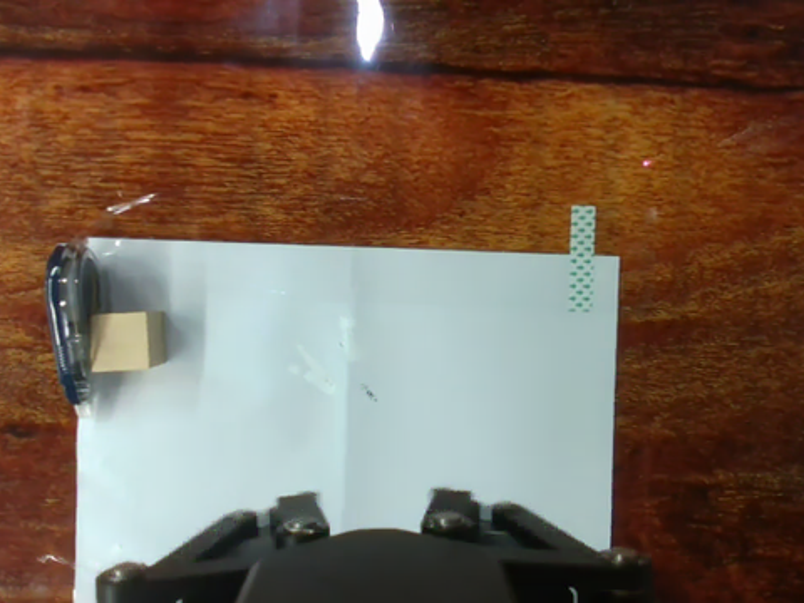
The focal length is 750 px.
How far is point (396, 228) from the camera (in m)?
0.418
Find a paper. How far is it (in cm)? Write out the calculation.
Pixel: (381, 376)
Endpoints: (83, 420), (612, 438)
Size in pixels = √((612 − 83)² + (438 − 420)²) = 529 px
Actual size ≈ 29.1 cm
Depth = focal length × actual size / size in pixels = 750 × 29.1 / 529 = 41.3 cm
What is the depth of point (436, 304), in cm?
41.7
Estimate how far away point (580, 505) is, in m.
0.417
